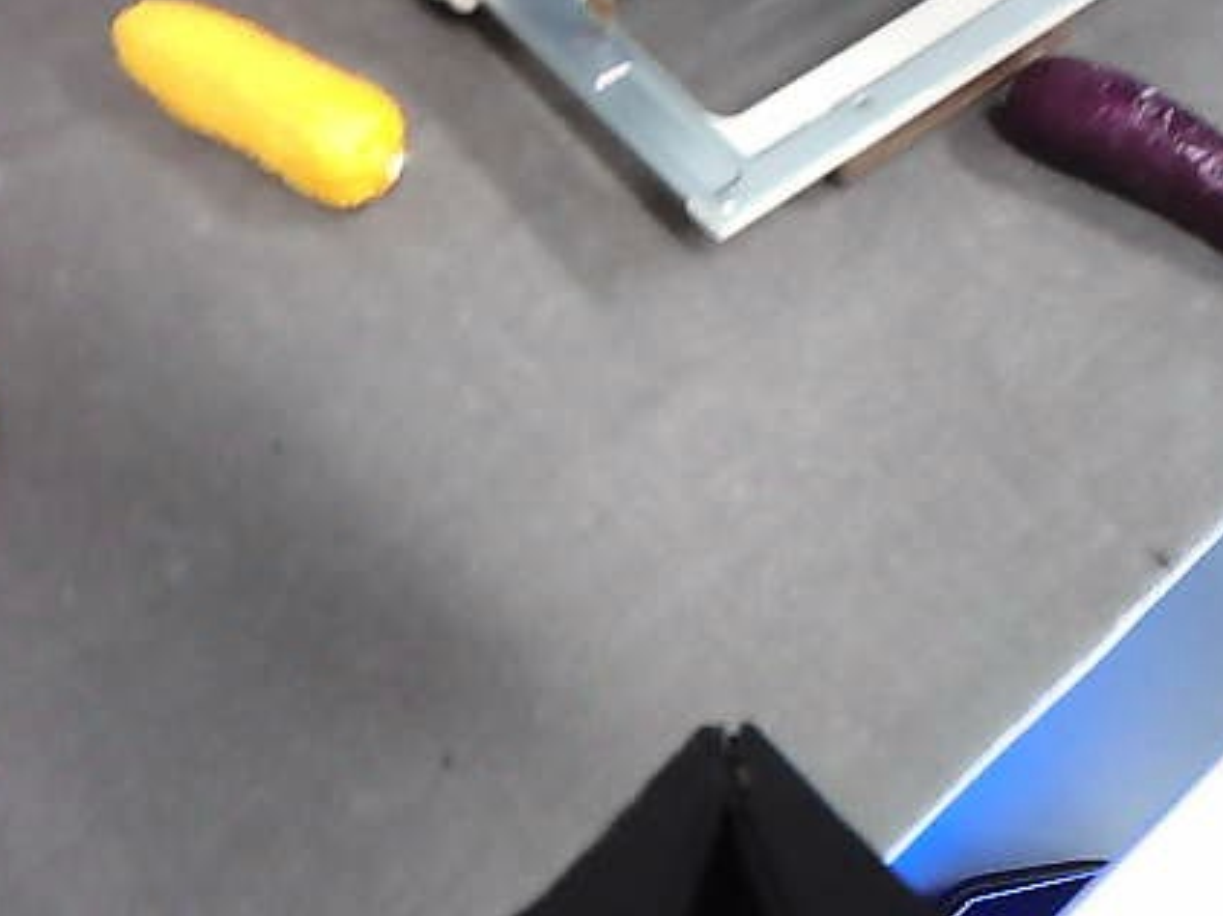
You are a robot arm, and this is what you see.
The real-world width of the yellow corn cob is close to 46 mm.
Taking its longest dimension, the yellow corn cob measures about 131 mm.
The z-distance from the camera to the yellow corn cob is 503 mm.
